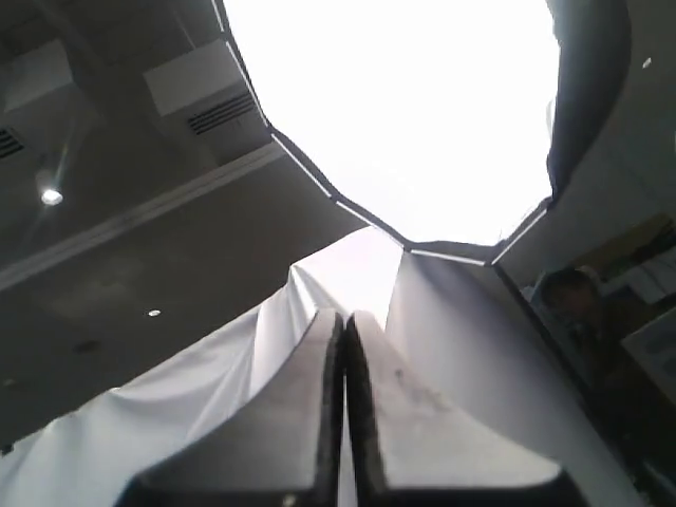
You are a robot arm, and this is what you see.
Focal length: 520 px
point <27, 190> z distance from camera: 2.45 metres
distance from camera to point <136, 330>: 3.44 metres
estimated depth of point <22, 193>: 2.45 metres
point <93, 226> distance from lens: 2.84 metres
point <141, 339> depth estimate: 3.51 metres
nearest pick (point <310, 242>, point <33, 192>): point <33, 192>
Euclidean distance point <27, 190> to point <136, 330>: 1.30 metres
